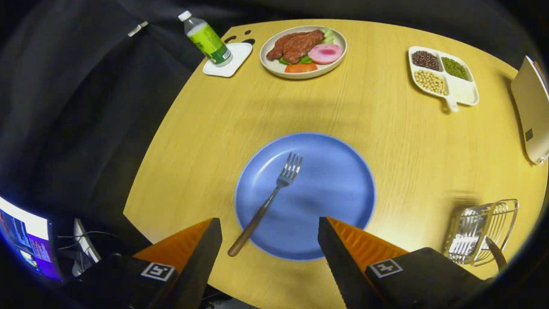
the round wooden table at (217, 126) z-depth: 39.8 centimeters
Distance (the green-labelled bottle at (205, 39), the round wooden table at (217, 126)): 25.7 centimeters
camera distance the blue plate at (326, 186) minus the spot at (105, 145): -36.4 centimeters
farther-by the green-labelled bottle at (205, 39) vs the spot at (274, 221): 10.9 centimeters
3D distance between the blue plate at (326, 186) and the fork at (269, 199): 8.6 centimeters
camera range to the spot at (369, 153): 27.2 centimeters
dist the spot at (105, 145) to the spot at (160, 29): 64.2 centimeters
